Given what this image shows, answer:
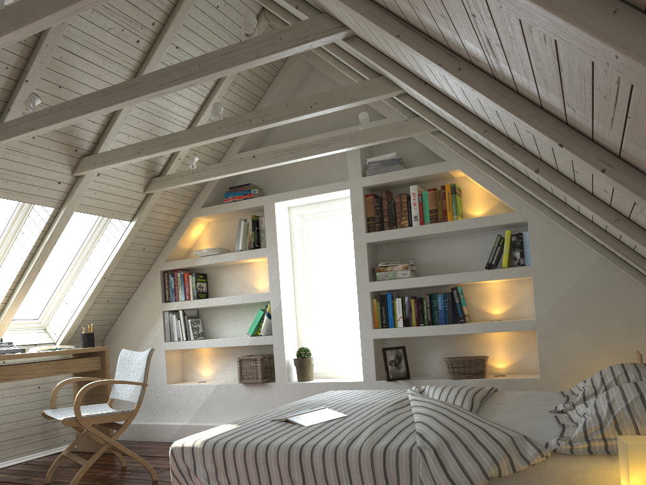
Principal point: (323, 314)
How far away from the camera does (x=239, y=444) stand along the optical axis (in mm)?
2027

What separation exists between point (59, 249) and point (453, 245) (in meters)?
2.85

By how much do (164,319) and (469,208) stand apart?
2560mm

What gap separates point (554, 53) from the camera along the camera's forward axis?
0.82 meters

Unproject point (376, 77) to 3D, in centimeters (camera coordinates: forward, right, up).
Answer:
(252, 25, 107)

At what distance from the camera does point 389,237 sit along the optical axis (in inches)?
146

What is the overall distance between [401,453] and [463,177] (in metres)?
2.45

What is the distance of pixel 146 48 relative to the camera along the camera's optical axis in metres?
3.14

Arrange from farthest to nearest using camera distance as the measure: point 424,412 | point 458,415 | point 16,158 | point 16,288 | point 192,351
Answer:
point 192,351 → point 16,288 → point 16,158 → point 424,412 → point 458,415

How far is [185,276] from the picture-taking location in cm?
448

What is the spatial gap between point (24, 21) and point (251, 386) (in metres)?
2.87

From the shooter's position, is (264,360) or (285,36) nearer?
(285,36)

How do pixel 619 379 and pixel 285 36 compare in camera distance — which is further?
pixel 619 379

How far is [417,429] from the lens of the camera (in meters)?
1.89

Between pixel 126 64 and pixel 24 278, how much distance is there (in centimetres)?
156

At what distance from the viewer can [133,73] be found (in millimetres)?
3200

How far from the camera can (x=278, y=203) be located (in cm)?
409

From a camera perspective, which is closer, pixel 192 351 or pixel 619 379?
pixel 619 379

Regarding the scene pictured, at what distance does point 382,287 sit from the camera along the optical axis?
3724mm

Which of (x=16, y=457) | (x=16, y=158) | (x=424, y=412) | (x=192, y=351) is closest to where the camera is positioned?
(x=424, y=412)

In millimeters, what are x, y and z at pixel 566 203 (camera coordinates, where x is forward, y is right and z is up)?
(2238, 981, 447)

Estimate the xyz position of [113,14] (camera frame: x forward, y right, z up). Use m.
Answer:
(2.87, -1.08, 1.55)

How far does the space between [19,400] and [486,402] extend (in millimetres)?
3390
